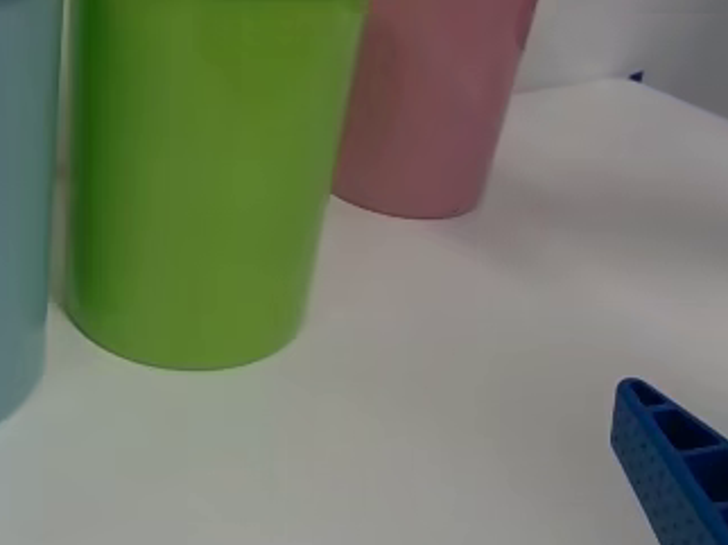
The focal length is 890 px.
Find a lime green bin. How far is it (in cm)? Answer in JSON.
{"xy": [206, 109], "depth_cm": 40.1}
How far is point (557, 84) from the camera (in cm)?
96.1
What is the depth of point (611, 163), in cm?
78.7
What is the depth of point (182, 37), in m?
0.389
